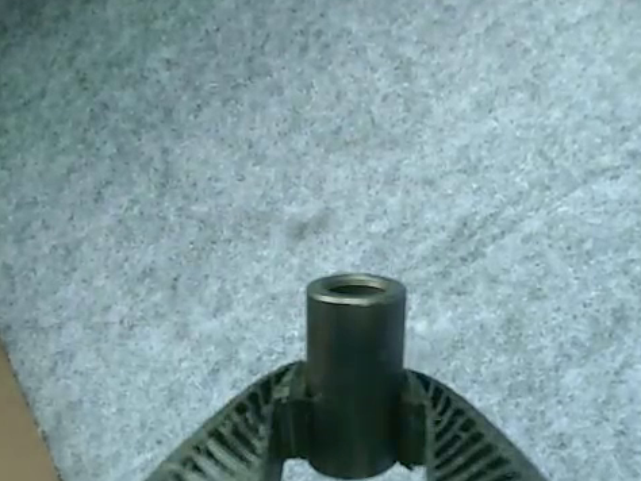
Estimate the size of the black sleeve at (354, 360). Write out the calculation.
Physical span ≈ 4.0 cm
Edge pixels: (352, 479), (356, 273)
Apparent span = √((356 - 352)² + (479 - 273)²) = 206 px
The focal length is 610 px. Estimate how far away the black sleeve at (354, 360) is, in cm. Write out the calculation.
Distance = focal length × physical span / apparent span = 610 × 4.0 / 206 = 11.8 cm
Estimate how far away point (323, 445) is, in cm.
11.5
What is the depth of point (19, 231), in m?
0.246
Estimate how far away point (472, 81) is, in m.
0.200
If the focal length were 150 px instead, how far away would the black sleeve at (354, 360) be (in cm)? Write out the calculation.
Distance = focal length × physical span / apparent span = 150 × 4.0 / 206 = 2.9 cm
